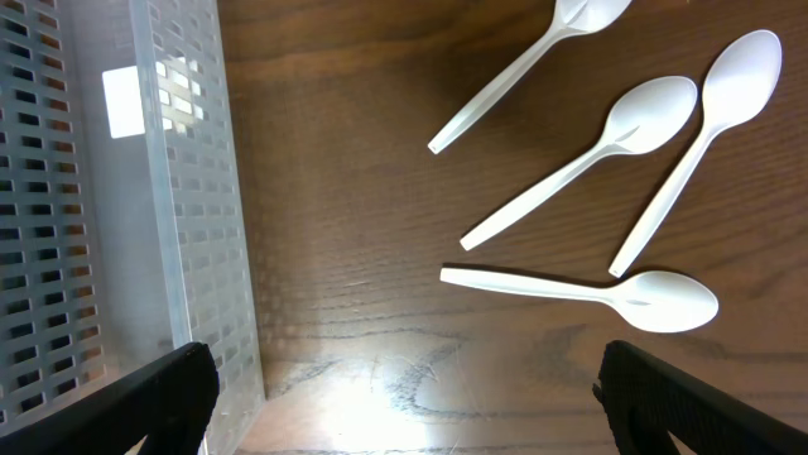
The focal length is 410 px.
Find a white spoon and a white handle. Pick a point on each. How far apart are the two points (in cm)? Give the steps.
White spoon: at (745, 71), depth ≈ 23.6 cm
White handle: at (658, 209), depth ≈ 24.5 cm
Gap in the image plane ≈ 9.2 cm
Depth gap = 24.5 − 23.6 = 0.9 cm
Straight-line distance = √(gap in the image plane² + depth gap²) = √(9.2² + 0.9²) = 9.2 cm
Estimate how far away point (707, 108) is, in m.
0.240
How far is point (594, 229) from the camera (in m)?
0.250
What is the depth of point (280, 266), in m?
0.268
